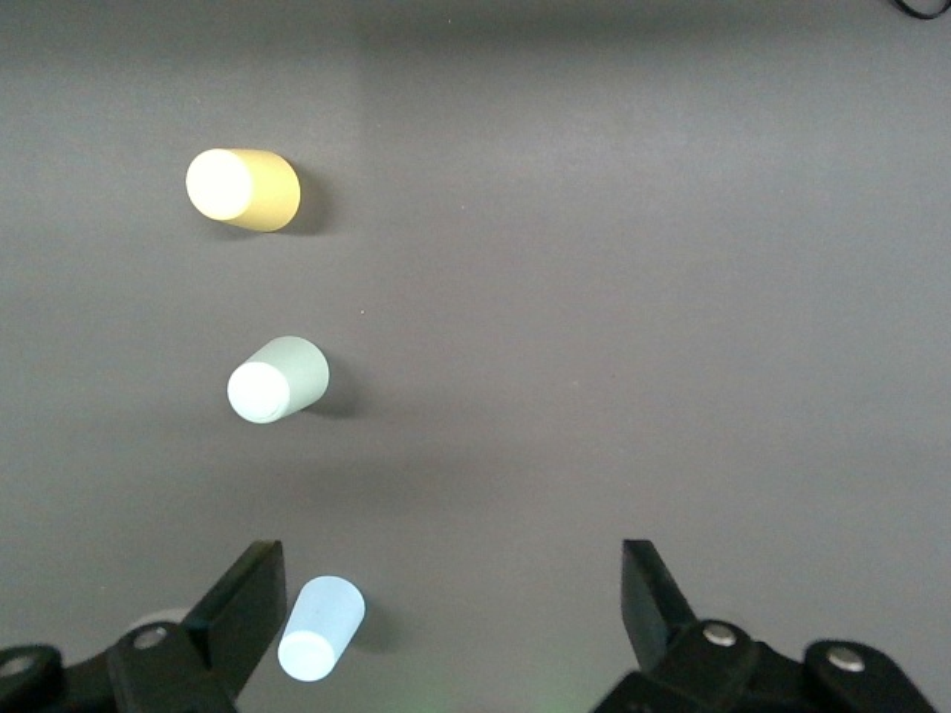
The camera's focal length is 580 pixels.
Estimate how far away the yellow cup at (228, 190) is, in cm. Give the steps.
True size: about 9.9 cm
Edges: (187, 190), (299, 190)
Size in pixels = 299 - 187 = 112 px
Depth = focal length * true size / size in pixels = 580 * 9.9 / 112 = 51.3 cm
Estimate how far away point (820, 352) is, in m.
0.557
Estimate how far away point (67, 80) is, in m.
0.536
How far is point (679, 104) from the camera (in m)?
0.516
